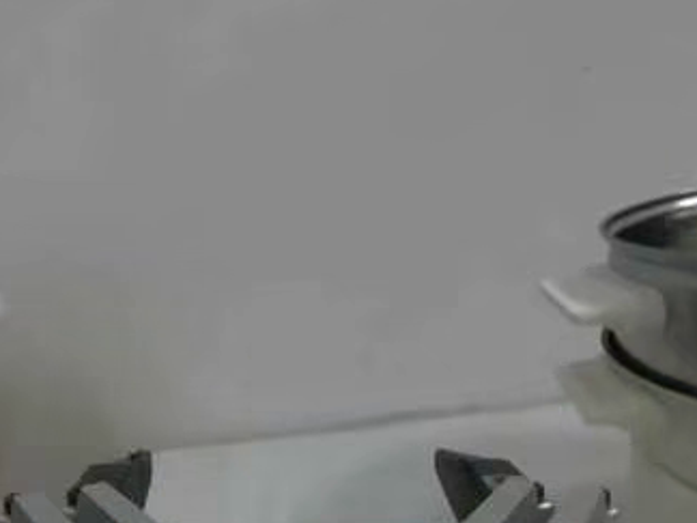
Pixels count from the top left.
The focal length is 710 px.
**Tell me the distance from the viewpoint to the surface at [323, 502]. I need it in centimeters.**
That's 59.6 cm.

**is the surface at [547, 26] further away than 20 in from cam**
Yes

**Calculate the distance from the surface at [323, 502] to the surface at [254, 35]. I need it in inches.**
Around 17.1 in.

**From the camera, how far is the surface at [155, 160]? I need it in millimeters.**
About 701 mm from the camera.

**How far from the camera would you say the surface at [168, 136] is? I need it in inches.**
Looks like 27.5 in.

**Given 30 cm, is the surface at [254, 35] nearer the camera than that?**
No

